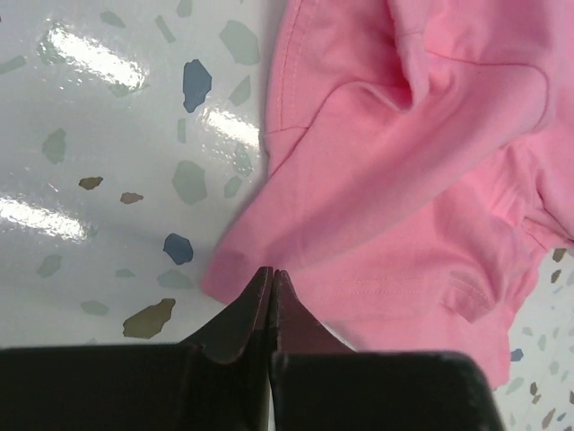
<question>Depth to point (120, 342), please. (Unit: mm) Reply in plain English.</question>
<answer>161 millimeters.</answer>
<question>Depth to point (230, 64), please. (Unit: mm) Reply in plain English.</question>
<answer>154 millimeters.</answer>
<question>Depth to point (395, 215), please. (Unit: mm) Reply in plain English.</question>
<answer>172 millimeters.</answer>
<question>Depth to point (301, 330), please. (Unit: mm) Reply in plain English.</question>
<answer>83 millimeters.</answer>
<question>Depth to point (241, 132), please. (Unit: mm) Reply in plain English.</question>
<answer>162 millimeters.</answer>
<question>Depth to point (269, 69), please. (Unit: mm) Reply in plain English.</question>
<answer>161 millimeters.</answer>
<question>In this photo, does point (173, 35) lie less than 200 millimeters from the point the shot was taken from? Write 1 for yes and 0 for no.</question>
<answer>1</answer>
